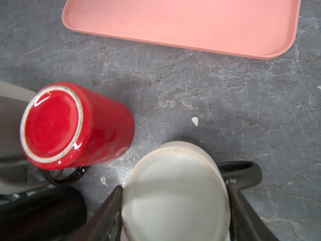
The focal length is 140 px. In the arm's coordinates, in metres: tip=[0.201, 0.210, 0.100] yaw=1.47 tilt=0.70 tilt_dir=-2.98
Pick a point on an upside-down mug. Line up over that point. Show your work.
Upside-down mug: at (176, 198)
Spot straight below the gripper: (172, 193)
Gap right in the picture ~ 0.005 m
Gap up in the picture ~ 0.001 m
Picture right, in the arm's axes = (cos(yaw), sin(yaw)) = (cos(1.47), sin(1.47)) = (0.101, 0.995)
Picture up, in the arm's axes = (-sin(yaw), cos(yaw)) = (-0.995, 0.101)
Move = gap right * picture right + gap up * picture up = 0.005 * (0.101, 0.995) + 0.001 * (-0.995, 0.101) = (0.000, 0.005) m
Goal = tip + move = (0.201, 0.210) + (0.000, 0.005) = (0.201, 0.215) m
Length of the move = sqrt(0.000**2 + 0.005**2) = 0.005 m
Already lined up (within 0.02 m)? 0.005 < 0.02, so yes
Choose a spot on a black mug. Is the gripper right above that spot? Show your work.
Black mug: at (28, 212)
Spot straight below the gripper: (172, 193)
Gap right in the picture ~ -0.164 m
Gap up in the picture ~ -0.035 m
Picture right, in the arm's axes = (cos(yaw), sin(yaw)) = (cos(1.47), sin(1.47)) = (0.101, 0.995)
Picture up, in the arm's axes = (-sin(yaw), cos(yaw)) = (-0.995, 0.101)
Move = gap right * picture right + gap up * picture up = -0.164 * (0.101, 0.995) + (-0.035) * (-0.995, 0.101) = (0.018, -0.167) m
Goal = tip + move = (0.201, 0.210) + (0.018, -0.167) = (0.219, 0.043) m
Length of the move = sqrt(0.018**2 + (-0.167)**2) = 0.168 m
Lined up (within 0.02 m)? 0.168 >= 0.02, so no
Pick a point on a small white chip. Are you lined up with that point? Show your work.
Small white chip: at (195, 121)
Spot straight below the gripper: (172, 193)
Gap right in the picture ~ 0.014 m
Gap up in the picture ~ 0.062 m
Picture right, in the arm's axes = (cos(yaw), sin(yaw)) = (cos(1.47), sin(1.47)) = (0.101, 0.995)
Picture up, in the arm's axes = (-sin(yaw), cos(yaw)) = (-0.995, 0.101)
Move = gap right * picture right + gap up * picture up = 0.014 * (0.101, 0.995) + 0.062 * (-0.995, 0.101) = (-0.060, 0.020) m
Goal = tip + move = (0.201, 0.210) + (-0.060, 0.020) = (0.141, 0.230) m
Length of the move = sqrt((-0.060)**2 + 0.020**2) = 0.063 m
Lined up (within 0.02 m)? 0.063 >= 0.02, so no
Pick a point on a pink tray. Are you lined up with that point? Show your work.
Pink tray: at (184, 20)
Spot straight below the gripper: (172, 193)
Gap right in the picture ~ 0.002 m
Gap up in the picture ~ 0.213 m
Picture right, in the arm's axes = (cos(yaw), sin(yaw)) = (cos(1.47), sin(1.47)) = (0.101, 0.995)
Picture up, in the arm's axes = (-sin(yaw), cos(yaw)) = (-0.995, 0.101)
Move = gap right * picture right + gap up * picture up = 0.002 * (0.101, 0.995) + 0.213 * (-0.995, 0.101) = (-0.212, 0.024) m
Goal = tip + move = (0.201, 0.210) + (-0.212, 0.024) = (-0.011, 0.234) m
Length of the move = sqrt((-0.212)**2 + 0.024**2) = 0.213 m
Lined up (within 0.02 m)? 0.213 >= 0.02, so no
